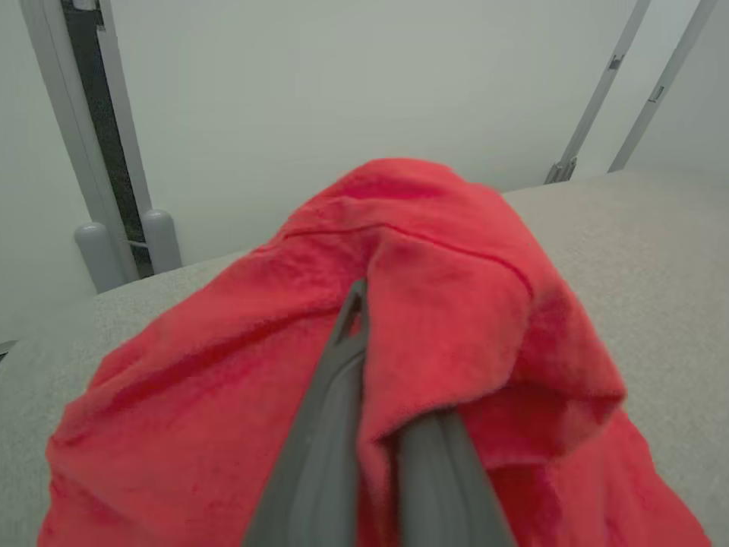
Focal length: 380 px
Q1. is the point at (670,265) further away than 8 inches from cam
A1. Yes.

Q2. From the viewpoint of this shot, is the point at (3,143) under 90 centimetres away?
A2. Yes.

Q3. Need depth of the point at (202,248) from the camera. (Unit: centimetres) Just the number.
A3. 62

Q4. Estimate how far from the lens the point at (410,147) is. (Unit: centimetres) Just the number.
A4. 70

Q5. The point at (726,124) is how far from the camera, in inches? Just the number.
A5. 28

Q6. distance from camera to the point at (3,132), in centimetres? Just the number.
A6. 39

